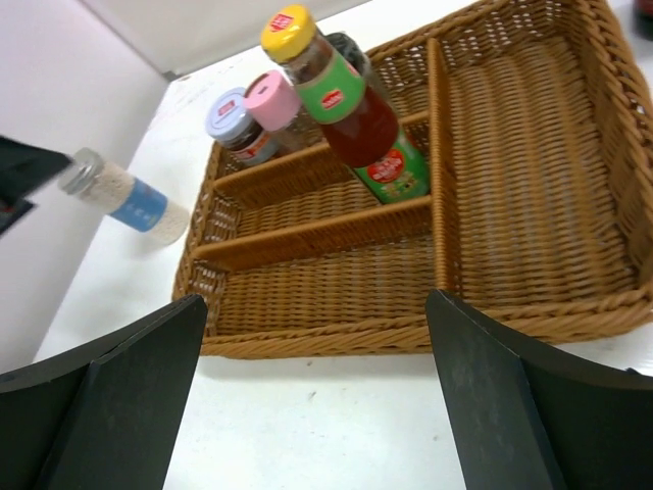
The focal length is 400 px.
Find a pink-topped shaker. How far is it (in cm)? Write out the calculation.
Location: (272, 102)
Edge pixels: (255, 81), (310, 145)
Apparent span = √((310 - 255)² + (145 - 81)²) = 84 px
Real span ≈ 7.9 cm
Distance = focal length × real span / apparent span = 400 × 7.9 / 84 = 37.6 cm
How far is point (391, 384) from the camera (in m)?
0.31
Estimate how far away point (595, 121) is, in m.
0.29
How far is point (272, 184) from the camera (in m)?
0.43
